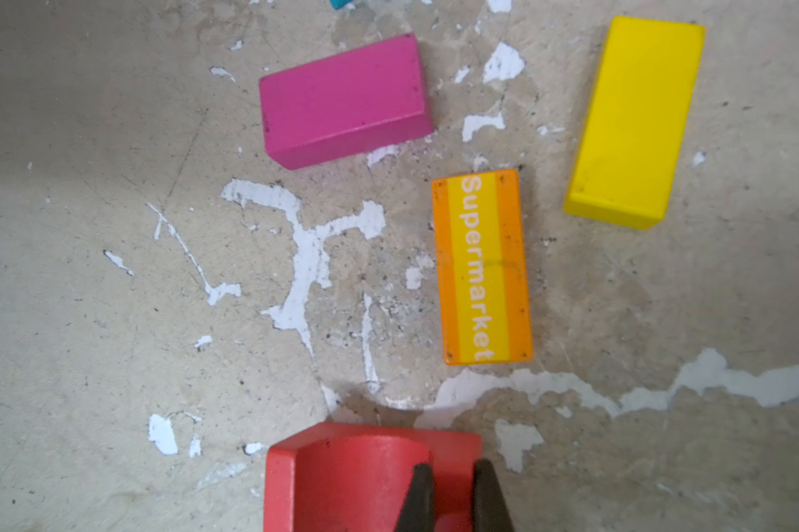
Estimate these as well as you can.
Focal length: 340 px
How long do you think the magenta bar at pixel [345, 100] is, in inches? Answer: around 2.4 inches
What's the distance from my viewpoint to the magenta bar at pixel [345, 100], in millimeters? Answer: around 117 millimeters
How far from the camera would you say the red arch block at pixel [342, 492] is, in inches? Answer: around 4.1 inches
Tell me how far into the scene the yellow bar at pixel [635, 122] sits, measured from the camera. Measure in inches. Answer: around 4.0 inches
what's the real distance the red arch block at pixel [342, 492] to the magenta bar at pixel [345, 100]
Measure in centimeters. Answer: around 12.2 centimeters
